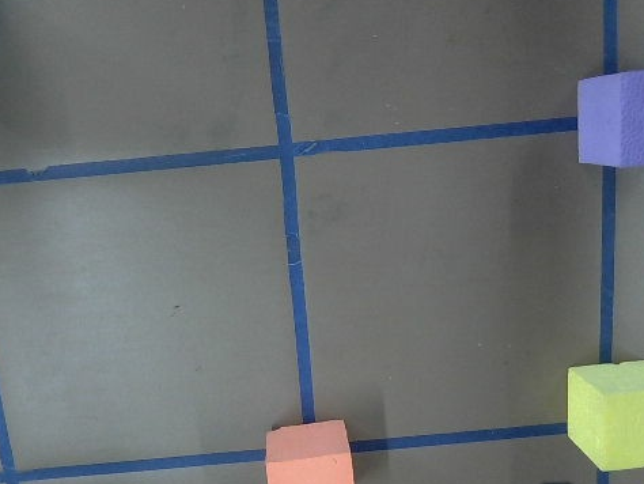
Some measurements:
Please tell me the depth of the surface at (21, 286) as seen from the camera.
18.3 inches.
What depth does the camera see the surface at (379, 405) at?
19.5 inches.
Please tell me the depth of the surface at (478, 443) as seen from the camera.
19.9 inches.
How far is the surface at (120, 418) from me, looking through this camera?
19.1 inches.
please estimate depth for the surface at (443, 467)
19.9 inches.
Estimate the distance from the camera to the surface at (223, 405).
19.2 inches.
